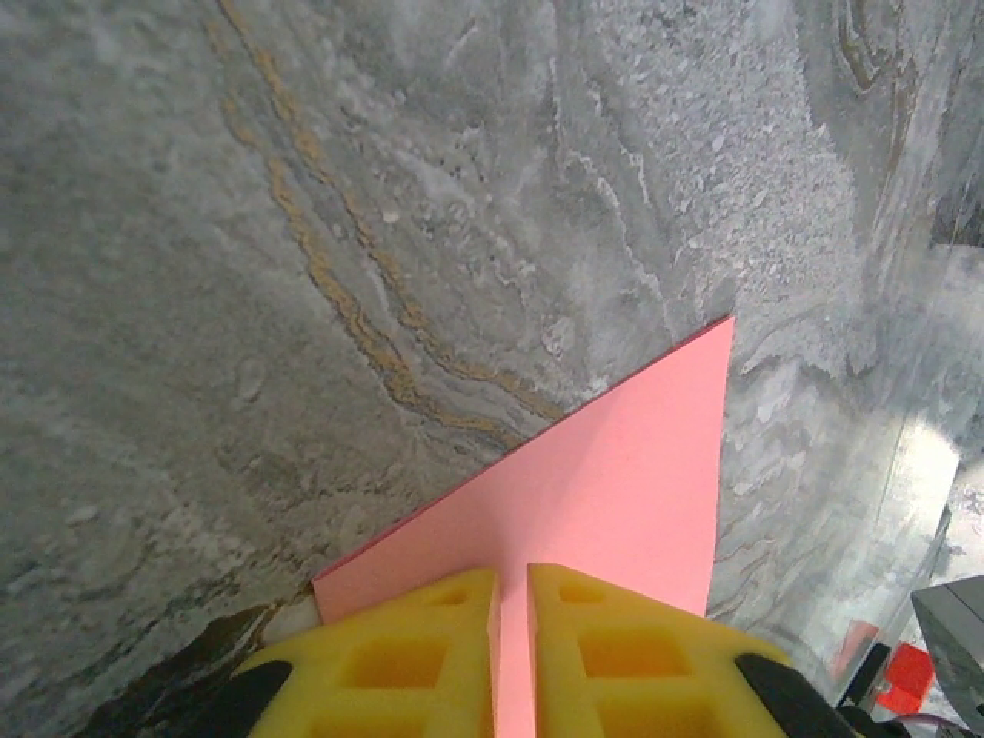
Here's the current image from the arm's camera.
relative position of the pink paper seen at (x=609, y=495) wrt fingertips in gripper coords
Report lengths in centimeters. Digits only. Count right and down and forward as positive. [+1.9, -0.2, +2.3]
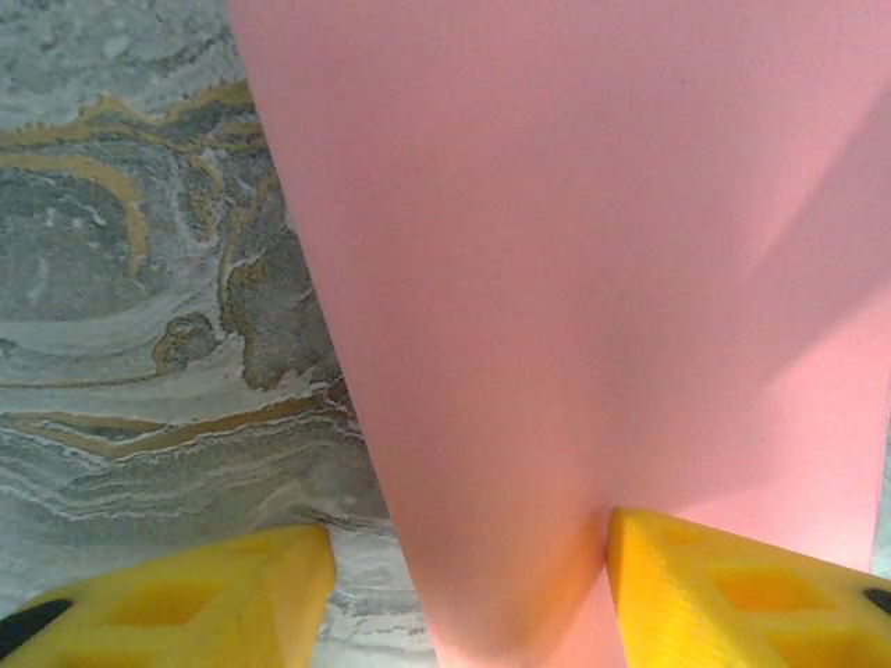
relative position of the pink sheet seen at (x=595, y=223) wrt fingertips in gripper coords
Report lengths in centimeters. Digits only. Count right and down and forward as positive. [+1.9, -5.2, +0.9]
